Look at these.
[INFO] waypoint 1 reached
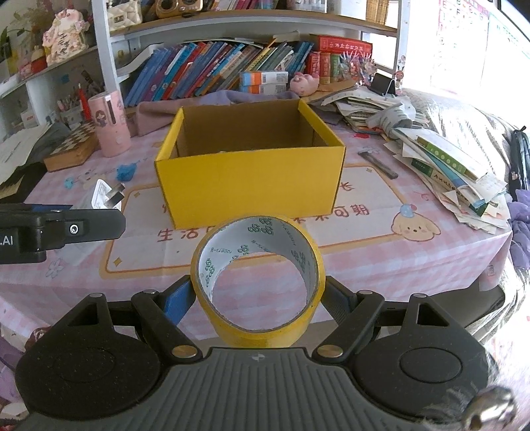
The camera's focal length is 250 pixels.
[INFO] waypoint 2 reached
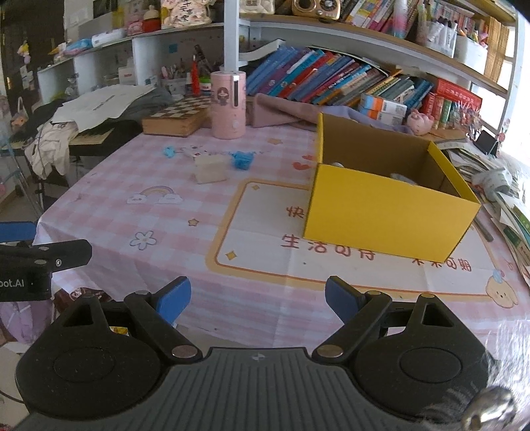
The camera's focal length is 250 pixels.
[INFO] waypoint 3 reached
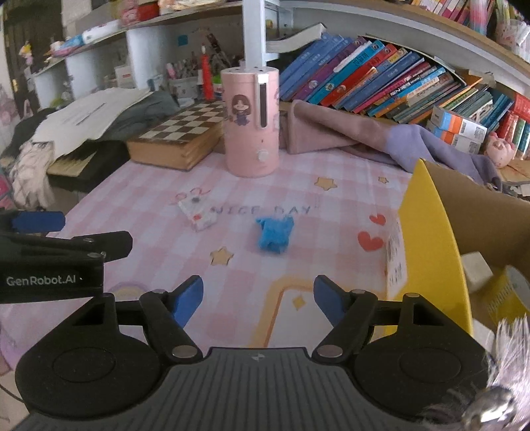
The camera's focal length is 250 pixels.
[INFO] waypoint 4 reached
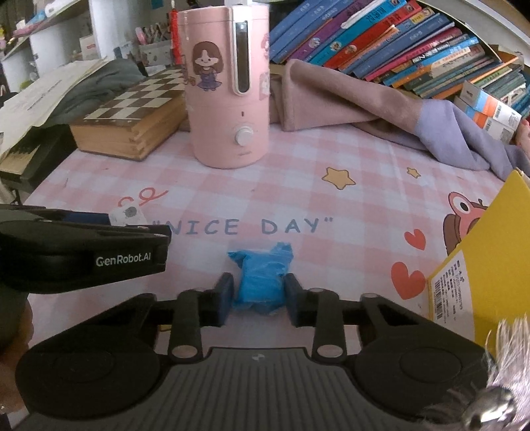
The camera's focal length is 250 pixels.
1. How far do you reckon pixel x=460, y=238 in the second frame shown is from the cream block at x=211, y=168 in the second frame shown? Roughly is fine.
Measured in 3D, the distance from pixel x=460, y=238 in the second frame shown to the cream block at x=211, y=168 in the second frame shown is 420 mm.
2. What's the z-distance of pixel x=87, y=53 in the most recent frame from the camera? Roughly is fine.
The estimated depth of pixel x=87, y=53 in the most recent frame from the camera is 474 mm.
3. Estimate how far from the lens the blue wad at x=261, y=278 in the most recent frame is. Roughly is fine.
The blue wad at x=261, y=278 in the most recent frame lies at roughly 137 mm from the camera.
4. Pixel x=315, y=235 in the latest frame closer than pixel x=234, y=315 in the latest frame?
No.
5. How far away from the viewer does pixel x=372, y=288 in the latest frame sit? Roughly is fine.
From the lens, pixel x=372, y=288 in the latest frame is about 166 mm away.
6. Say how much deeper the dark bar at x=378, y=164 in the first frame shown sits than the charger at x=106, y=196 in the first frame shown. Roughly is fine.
The depth offset of the dark bar at x=378, y=164 in the first frame shown relative to the charger at x=106, y=196 in the first frame shown is 340 mm.
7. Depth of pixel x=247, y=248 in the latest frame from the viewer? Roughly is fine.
The estimated depth of pixel x=247, y=248 in the latest frame from the camera is 192 mm.
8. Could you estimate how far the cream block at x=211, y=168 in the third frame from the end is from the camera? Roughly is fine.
Along the camera's viewing axis, the cream block at x=211, y=168 in the third frame from the end is 419 mm out.
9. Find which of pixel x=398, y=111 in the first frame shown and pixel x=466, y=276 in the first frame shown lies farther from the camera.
Looking at pixel x=398, y=111 in the first frame shown and pixel x=466, y=276 in the first frame shown, the one further back is pixel x=398, y=111 in the first frame shown.
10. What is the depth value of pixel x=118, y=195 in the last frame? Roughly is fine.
The depth of pixel x=118, y=195 in the last frame is 232 mm.
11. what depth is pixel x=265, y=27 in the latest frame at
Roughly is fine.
The depth of pixel x=265, y=27 in the latest frame is 164 mm.
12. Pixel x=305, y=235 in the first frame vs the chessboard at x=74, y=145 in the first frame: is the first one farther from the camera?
No.
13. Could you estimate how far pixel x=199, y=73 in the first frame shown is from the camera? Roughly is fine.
Seen from the camera, pixel x=199, y=73 in the first frame shown lies at a depth of 692 mm.
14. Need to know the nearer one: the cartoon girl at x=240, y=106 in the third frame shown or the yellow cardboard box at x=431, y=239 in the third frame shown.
When the cartoon girl at x=240, y=106 in the third frame shown and the yellow cardboard box at x=431, y=239 in the third frame shown are compared by distance to the camera, the closer is the yellow cardboard box.
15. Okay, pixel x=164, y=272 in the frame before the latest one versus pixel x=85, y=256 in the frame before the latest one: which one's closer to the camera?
Comparing pixel x=164, y=272 in the frame before the latest one and pixel x=85, y=256 in the frame before the latest one, the smaller distance from the camera belongs to pixel x=85, y=256 in the frame before the latest one.
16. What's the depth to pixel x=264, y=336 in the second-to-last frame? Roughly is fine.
The camera is separated from pixel x=264, y=336 in the second-to-last frame by 203 mm.
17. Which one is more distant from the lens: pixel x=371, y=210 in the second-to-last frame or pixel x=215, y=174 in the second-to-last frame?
Between pixel x=215, y=174 in the second-to-last frame and pixel x=371, y=210 in the second-to-last frame, the one that lies farther from the camera is pixel x=215, y=174 in the second-to-last frame.
